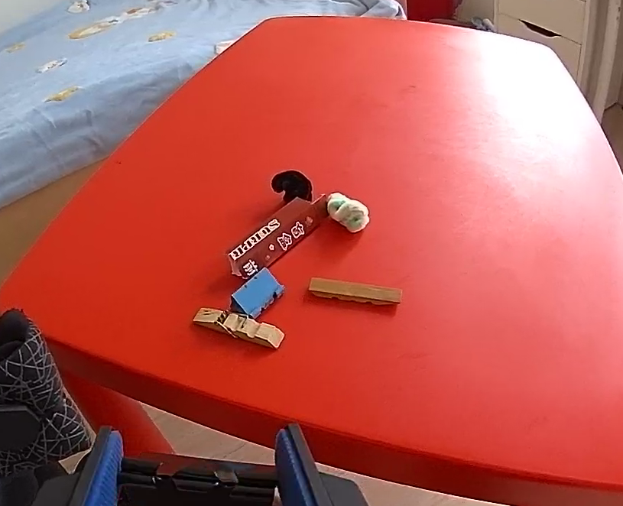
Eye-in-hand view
Between the spot at 374,90 and the spot at 326,230, the one that comes first in depth is the spot at 326,230.
Between the spot at 89,17 and the spot at 124,365, the one that comes first in depth is the spot at 124,365.
Between the spot at 98,277 and the spot at 490,407, the one that comes first in depth is the spot at 490,407.
